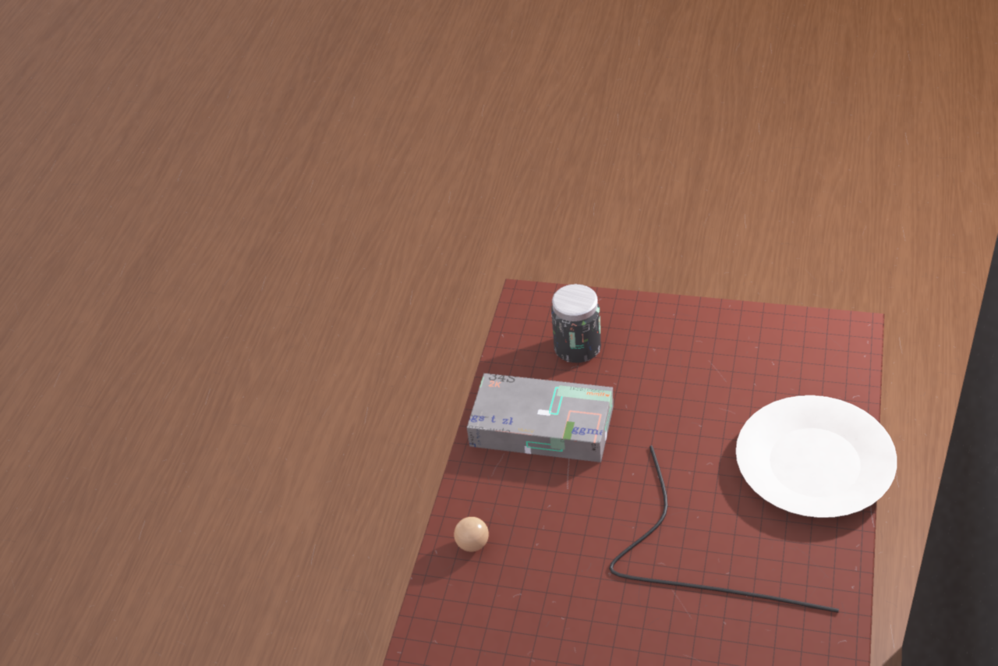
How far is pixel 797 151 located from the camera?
3.568 meters

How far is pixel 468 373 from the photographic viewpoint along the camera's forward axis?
310.3 centimetres

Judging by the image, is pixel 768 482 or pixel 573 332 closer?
pixel 768 482

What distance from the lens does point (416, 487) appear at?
2.882 metres

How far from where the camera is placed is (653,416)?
6.031 ft

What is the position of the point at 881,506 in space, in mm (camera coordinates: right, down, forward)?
(770, 349, 2749)

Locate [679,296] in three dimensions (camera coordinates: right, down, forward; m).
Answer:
(0.264, -0.053, 1.997)

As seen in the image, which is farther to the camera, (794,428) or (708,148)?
(708,148)

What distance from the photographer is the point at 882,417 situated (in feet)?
9.553

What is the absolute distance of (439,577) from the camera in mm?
1684

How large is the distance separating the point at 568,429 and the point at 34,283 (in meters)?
2.107

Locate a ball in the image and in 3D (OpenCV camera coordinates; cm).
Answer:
[471,534], at (-3.4, 24.8, 167.8)

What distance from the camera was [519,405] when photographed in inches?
71.61

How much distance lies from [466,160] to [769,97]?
851mm

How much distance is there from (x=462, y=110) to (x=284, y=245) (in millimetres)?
691

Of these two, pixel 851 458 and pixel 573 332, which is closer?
pixel 851 458

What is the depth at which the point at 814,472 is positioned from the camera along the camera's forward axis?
5.725 feet

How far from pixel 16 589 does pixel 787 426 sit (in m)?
1.729
